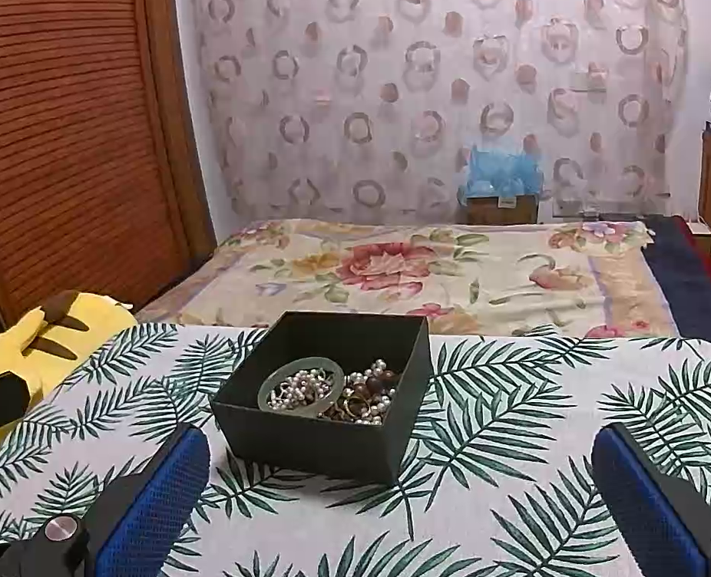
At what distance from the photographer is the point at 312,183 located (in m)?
2.321

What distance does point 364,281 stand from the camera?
4.059ft

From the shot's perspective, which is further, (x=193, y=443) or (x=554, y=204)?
(x=554, y=204)

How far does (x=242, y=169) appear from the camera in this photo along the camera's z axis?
238.1 centimetres

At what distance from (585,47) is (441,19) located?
25.50 inches

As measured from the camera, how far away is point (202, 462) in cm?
11.0

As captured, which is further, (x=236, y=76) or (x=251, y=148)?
(x=251, y=148)

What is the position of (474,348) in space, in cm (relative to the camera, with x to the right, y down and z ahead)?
(10.7, 5.4, 41.3)

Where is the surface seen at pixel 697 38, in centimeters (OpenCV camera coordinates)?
(149.5, -114.8, 148.3)

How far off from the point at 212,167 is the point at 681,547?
2.586 meters

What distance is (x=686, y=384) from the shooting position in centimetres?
31.0

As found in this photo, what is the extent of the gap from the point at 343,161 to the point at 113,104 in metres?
1.268

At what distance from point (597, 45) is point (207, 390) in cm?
205.5

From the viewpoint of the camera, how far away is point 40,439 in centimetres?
38.1

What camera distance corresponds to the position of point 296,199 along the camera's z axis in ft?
7.810

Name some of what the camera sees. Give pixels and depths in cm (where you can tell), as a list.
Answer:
- yellow plush toy (43, 344): 69.5 cm
- louvred wardrobe (20, 87): 80.7 cm
- grey-green bangle (302, 371)
- black open box (319, 444): 29.3 cm

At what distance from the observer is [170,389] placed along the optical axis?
433 millimetres

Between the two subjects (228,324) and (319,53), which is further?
(319,53)
